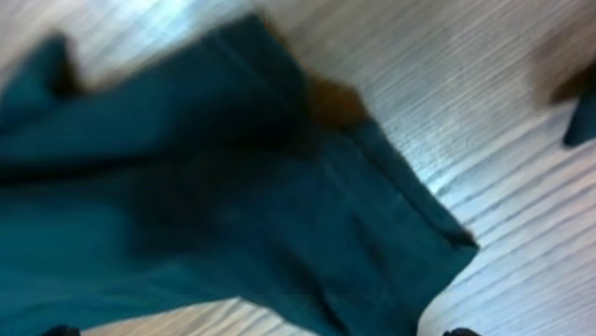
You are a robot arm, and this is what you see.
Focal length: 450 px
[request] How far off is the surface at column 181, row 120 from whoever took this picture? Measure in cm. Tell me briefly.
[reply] Somewhere near 19.0cm.
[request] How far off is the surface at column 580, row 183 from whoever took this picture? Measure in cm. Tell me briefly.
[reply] Somewhere near 21.6cm.
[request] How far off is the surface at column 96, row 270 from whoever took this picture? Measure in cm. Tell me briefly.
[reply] Somewhere near 20.7cm.
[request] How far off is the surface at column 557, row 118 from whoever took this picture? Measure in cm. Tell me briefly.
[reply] Somewhere near 20.1cm.
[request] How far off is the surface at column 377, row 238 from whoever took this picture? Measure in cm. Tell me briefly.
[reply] Somewhere near 21.8cm.
